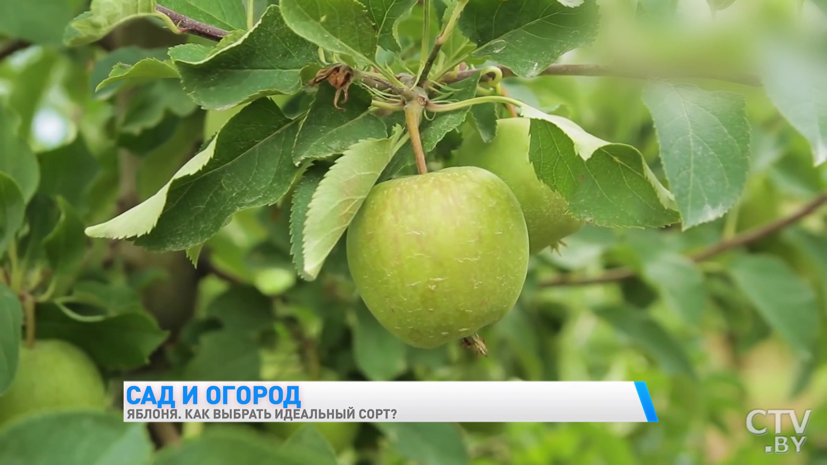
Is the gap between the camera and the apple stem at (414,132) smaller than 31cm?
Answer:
no
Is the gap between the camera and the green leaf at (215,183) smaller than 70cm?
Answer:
yes
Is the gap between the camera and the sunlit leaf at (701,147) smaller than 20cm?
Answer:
no
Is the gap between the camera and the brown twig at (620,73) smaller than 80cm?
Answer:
yes
